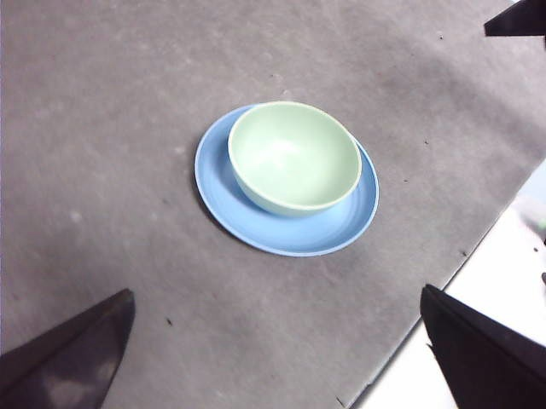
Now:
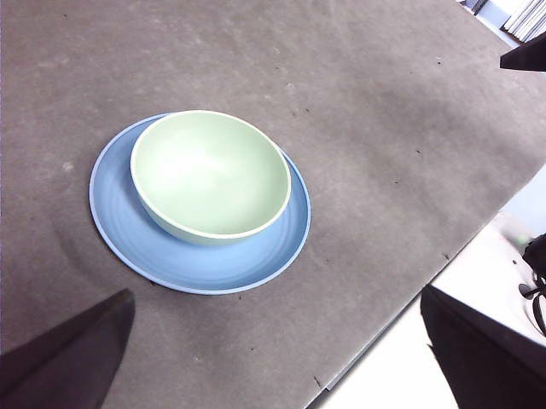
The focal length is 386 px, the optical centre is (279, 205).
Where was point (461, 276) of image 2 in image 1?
[481, 272]
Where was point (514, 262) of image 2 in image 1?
[536, 249]
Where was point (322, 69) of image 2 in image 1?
[317, 68]
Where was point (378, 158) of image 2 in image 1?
[384, 157]
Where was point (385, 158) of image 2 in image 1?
[391, 156]
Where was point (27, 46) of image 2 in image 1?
[22, 98]
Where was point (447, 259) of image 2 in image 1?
[465, 256]
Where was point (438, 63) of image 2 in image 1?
[440, 38]
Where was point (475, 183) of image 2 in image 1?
[489, 167]
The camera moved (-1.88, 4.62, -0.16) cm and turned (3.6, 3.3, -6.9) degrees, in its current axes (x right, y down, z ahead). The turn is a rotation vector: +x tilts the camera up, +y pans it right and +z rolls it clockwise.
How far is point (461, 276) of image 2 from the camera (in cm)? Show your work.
Same point in image 1: (481, 272)
Lens distortion: small
Corrected for the turn = (481, 272) rotated by (-3.6, -3.3, 6.9) degrees = (446, 317)
Disparity in y = 317 − 276 = 41 px
Pixels from centre = 317 − 205 = 112 px
Depth = (focal length × move down − pixels from centre × move ahead) ÷ disparity = (386 × 4.62 − 112 × (-0.16)) ÷ 41 = (1783.32 − (-17.92)) ÷ 41 = 1801.24 ÷ 41 = 43.9 cm
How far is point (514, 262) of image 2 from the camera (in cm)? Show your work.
Same point in image 1: (536, 249)
Lens distortion: small
Corrected for the turn = (536, 249) rotated by (-3.6, -3.3, 6.9) degrees = (499, 300)
Disparity in y = 300 − 262 = 38 px
Pixels from centre = 300 − 205 = 95 px
Depth = (focal length × move down − pixels from centre × move ahead) ÷ disparity = (386 × 4.62 − 95 × (-0.16)) ÷ 38 = (1783.32 − (-15.2)) ÷ 38 = 1798.52 ÷ 38 = 47.3 cm
